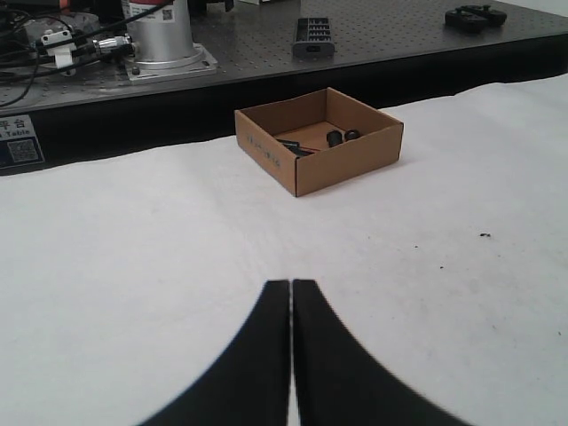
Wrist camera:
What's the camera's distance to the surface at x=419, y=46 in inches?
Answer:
Maybe 29.6 inches.
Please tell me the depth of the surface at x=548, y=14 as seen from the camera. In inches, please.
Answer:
It's about 36.0 inches away.
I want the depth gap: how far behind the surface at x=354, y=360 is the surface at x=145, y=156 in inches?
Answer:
19.0 inches farther.
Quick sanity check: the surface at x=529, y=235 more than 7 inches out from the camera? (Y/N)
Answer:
Y.
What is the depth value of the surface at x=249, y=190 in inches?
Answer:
19.3 inches or so.
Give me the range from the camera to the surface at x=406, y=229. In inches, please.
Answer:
Roughly 16.8 inches from the viewpoint.
